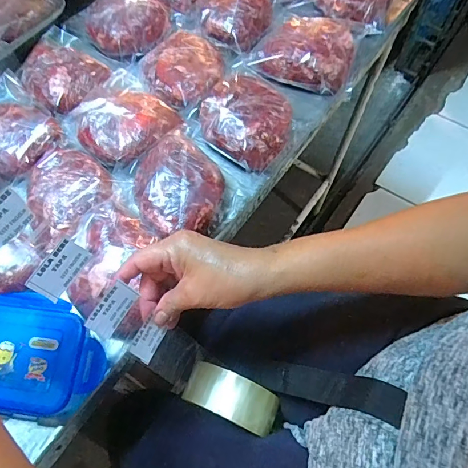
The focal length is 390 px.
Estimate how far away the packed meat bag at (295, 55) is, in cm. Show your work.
Endpoints: (249, 57), (354, 57)
Physical size ≈ 15.6 cm
Size in the image = 354 - 249 = 105 px
Depth = focal length * physical size / size in the image = 390 * 15.6 / 105 = 57.9 cm
